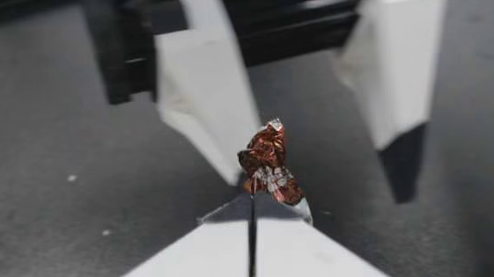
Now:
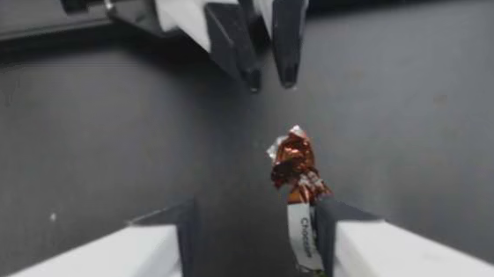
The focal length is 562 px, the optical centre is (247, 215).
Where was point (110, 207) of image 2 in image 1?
[128, 163]
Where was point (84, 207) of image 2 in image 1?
[102, 165]
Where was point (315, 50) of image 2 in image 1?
out of view
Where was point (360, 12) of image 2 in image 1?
out of view
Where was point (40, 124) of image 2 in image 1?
[48, 81]
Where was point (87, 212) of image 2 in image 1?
[106, 171]
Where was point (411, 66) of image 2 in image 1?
out of view
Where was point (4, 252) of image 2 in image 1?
[28, 219]
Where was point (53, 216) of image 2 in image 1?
[72, 177]
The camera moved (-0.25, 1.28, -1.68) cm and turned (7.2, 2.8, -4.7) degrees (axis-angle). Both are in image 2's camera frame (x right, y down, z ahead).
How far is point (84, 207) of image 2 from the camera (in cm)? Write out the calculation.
In image 1: (102, 165)
Lens distortion: small
Corrected for the turn = (102, 165) rotated by (-7.2, -2.8, 4.7) degrees = (75, 223)
Parallax in y = 223 - 207 = 16 px
Pixels from centre = 223 - 215 = 8 px
Depth = (focal length × move down - pixels from centre × move ahead) / parallax = (562 × 1.28 - 8 × (-1.68)) / 16 = (719.36 - (-13.44)) / 16 = 732.8 / 16 = 45.8 cm
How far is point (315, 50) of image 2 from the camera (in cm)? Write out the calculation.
In image 1: out of view, so can't triangulate
Estimated depth ≈ 54.3 cm
